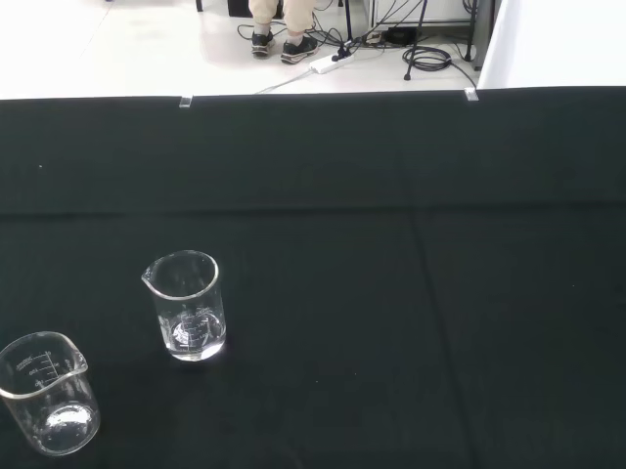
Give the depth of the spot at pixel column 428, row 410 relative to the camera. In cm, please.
That's 57.3cm.
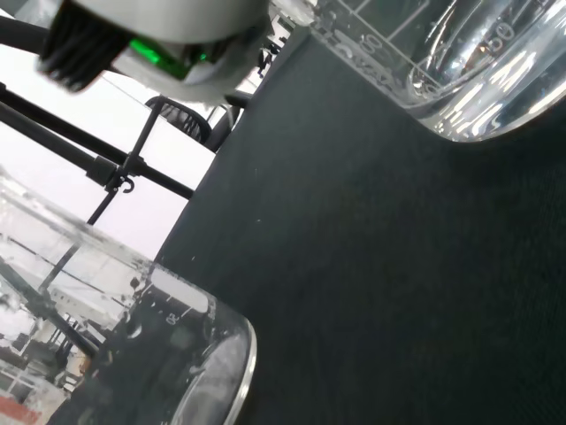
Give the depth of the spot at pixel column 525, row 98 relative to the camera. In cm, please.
That's 11.4cm.
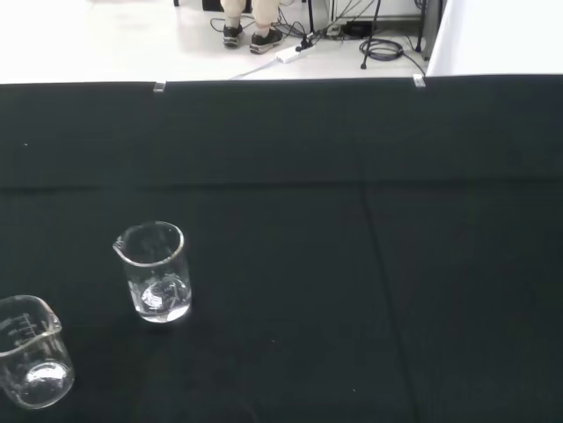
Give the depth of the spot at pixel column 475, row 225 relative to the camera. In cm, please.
That's 73.3cm.
